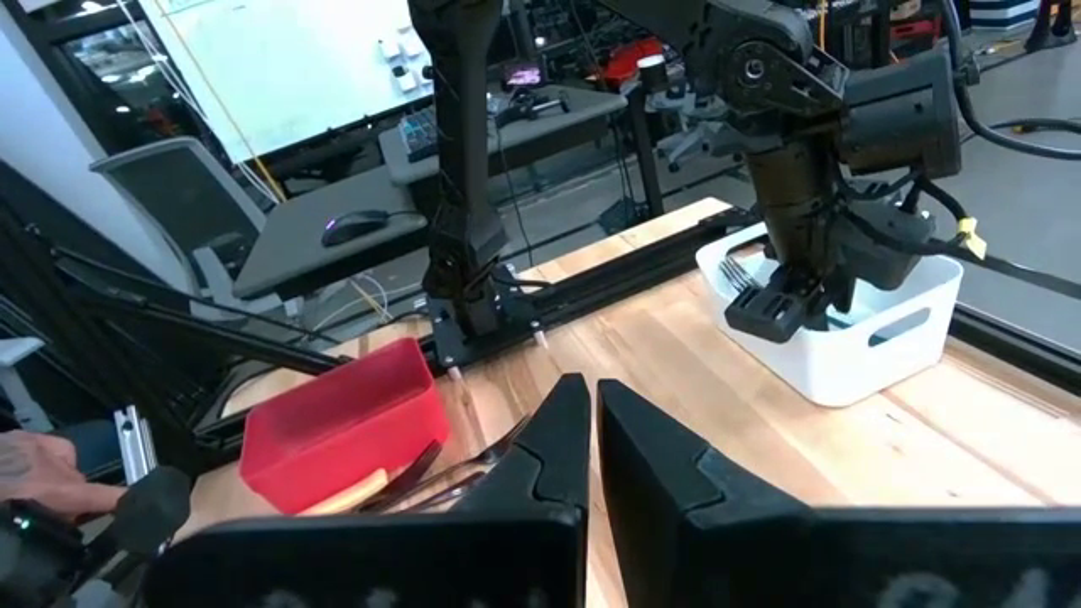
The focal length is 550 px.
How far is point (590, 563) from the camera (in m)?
0.383
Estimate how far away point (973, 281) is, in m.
1.840
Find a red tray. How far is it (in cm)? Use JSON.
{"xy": [384, 428], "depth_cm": 49.9}
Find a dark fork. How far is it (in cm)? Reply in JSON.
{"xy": [448, 472], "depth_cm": 50.3}
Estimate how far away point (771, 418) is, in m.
0.452
